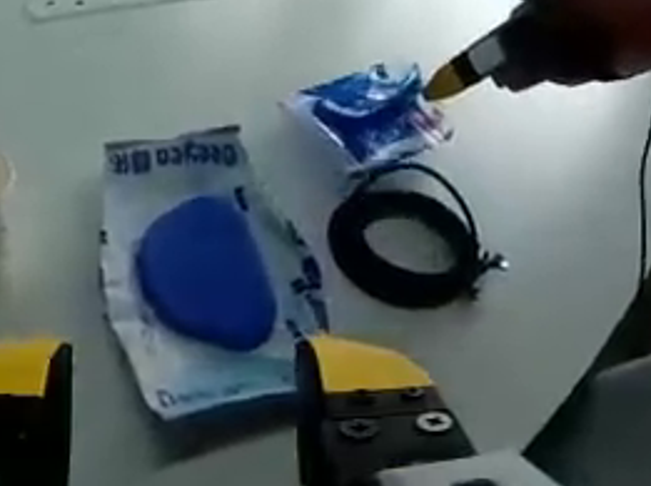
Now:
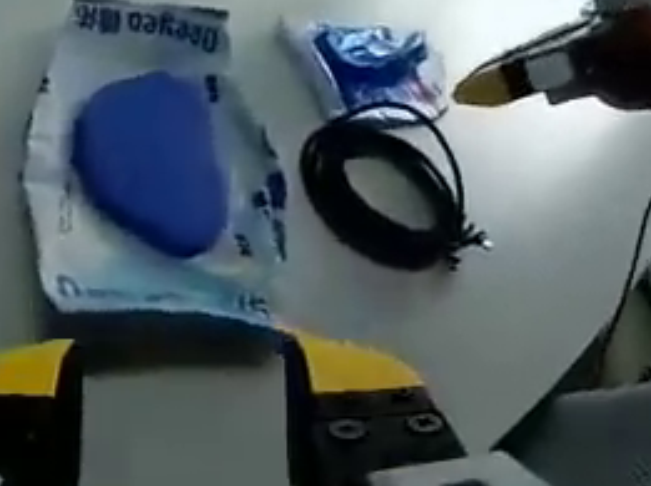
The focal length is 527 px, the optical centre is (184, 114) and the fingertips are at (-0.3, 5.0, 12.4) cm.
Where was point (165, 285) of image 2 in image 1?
[238, 378]
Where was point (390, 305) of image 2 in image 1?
[422, 341]
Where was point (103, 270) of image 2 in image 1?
[187, 378]
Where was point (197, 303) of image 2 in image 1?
[265, 387]
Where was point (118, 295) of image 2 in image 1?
[203, 395]
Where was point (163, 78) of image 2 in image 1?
[198, 202]
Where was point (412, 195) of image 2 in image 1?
[430, 241]
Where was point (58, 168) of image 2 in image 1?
[133, 304]
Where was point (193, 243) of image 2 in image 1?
[254, 337]
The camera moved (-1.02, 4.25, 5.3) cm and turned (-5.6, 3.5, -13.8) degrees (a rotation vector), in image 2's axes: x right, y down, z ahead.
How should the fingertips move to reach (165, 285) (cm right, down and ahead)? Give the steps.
In image 1: (238, 378)
Lens distortion: too large to triangulate
Depth ≈ 20.3 cm
Right of the camera ≈ -0.8 cm
Down from the camera ≈ 6.8 cm
Offset = (right, down, depth) - fingertips = (-0.8, 6.8, 20.3) - (-0.3, 5.0, 12.4) = (-0.5, 1.8, 7.9) cm
Between the fingers? no
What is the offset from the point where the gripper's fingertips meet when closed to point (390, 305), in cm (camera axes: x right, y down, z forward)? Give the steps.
In image 1: (422, 341)
Lens distortion: too large to triangulate
Depth ≈ 23.9 cm
Right of the camera ≈ 10.4 cm
Down from the camera ≈ 9.6 cm
Offset = (right, down, depth) - fingertips = (10.4, 9.6, 23.9) - (-0.3, 5.0, 12.4) = (10.7, 4.6, 11.5) cm
Between the fingers? no
